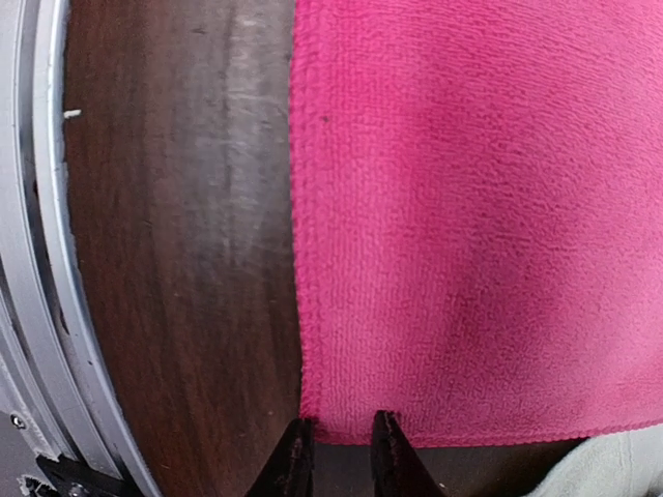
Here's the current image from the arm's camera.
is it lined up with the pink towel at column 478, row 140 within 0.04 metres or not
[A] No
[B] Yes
[A] No
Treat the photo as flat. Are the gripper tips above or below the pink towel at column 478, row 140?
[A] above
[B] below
[B] below
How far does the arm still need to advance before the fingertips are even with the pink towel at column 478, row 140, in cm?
0.6 centimetres
